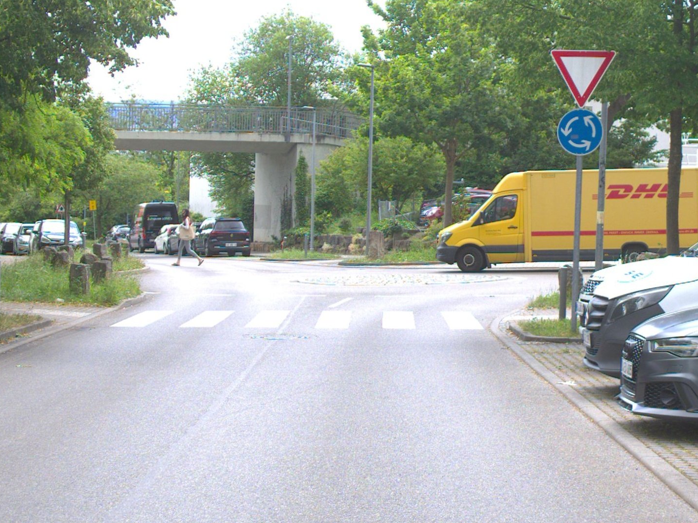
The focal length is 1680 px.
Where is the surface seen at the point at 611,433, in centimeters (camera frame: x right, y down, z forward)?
(195, 128, 1247)

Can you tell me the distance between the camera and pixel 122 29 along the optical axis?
22.1 metres

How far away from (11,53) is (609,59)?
7789 millimetres

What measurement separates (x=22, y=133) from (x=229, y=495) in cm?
1542

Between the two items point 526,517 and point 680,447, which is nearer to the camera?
point 526,517

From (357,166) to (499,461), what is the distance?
61847 mm

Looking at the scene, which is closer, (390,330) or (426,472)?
(426,472)

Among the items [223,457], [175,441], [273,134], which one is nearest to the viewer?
[223,457]

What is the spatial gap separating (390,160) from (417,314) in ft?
132

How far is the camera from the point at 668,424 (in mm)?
11401

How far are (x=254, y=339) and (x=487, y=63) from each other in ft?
109

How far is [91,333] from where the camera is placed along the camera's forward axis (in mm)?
23111

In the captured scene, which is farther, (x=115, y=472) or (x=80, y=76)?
(x=80, y=76)

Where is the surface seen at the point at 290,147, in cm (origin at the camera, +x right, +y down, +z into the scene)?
(-270, -523, 7787)

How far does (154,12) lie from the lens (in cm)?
2108

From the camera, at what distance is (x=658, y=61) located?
22.0 metres

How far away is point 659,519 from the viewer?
29.1ft

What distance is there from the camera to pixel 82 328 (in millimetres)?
23812

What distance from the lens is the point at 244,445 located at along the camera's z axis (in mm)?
11930

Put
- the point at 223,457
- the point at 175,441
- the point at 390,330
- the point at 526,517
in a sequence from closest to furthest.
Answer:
the point at 526,517 → the point at 223,457 → the point at 175,441 → the point at 390,330

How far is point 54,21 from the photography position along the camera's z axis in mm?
20935

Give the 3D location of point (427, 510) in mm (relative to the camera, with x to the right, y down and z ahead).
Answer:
(438, 1371, 9312)

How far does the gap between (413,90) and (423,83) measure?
170cm
